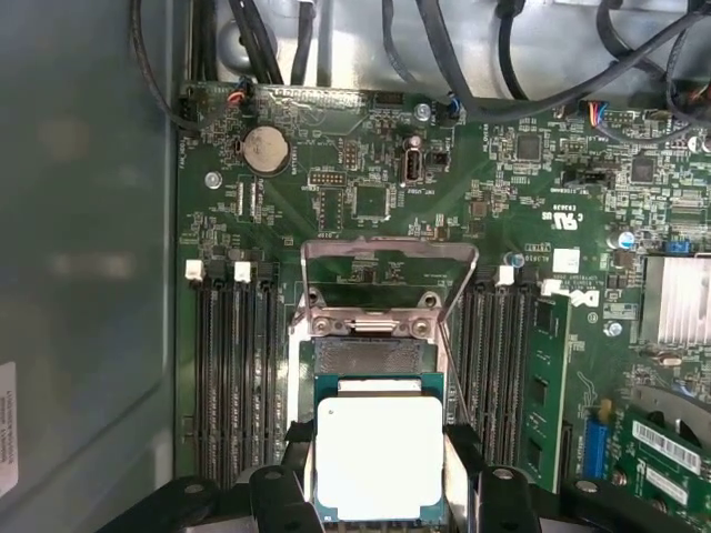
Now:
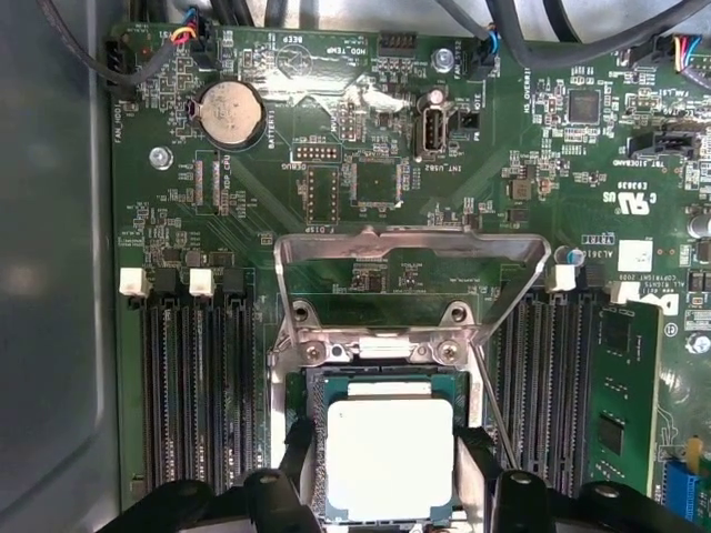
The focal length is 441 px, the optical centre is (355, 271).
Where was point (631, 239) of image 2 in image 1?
[563, 248]
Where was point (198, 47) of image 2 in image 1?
[244, 102]
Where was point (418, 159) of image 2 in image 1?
[402, 184]
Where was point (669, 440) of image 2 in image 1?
[590, 402]
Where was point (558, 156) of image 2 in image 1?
[508, 184]
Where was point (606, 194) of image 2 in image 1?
[544, 214]
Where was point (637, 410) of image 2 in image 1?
[554, 373]
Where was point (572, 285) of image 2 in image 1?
[511, 281]
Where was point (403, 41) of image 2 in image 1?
[393, 98]
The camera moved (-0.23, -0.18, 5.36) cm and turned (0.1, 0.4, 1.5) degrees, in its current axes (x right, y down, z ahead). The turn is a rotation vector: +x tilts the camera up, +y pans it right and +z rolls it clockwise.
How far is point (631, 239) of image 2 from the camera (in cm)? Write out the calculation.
In image 1: (563, 248)
Lens distortion: small
Corrected for the turn = (563, 248) rotated by (-0.1, -0.4, -1.5) degrees = (559, 243)
Disparity in x = 559 − 631 = -72 px
Pixels from centre = 559 − 355 = 204 px
Depth = (focal length × move right − pixels from centre × move ahead) ÷ disparity = (441 × (-0.23) − 204 × 5.36) ÷ (-72) = (-101.43 − 1093.44) ÷ (-72) = -1194.87 ÷ (-72) = 16.6 cm
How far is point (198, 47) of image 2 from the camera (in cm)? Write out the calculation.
In image 1: (244, 102)
Lens distortion: small
Corrected for the turn = (244, 102) rotated by (-0.1, -0.4, -1.5) degrees = (236, 106)
Disparity in y = 106 − 47 = 59 px
Pixels from centre = 106 − 271 = -165 px
Depth = (focal length × move down − pixels from centre × move ahead) ÷ disparity = (441 × (-0.18) − (-165) × 5.36) ÷ 59 = (-79.38 − (-884.4)) ÷ 59 = 805.02 ÷ 59 = 13.6 cm
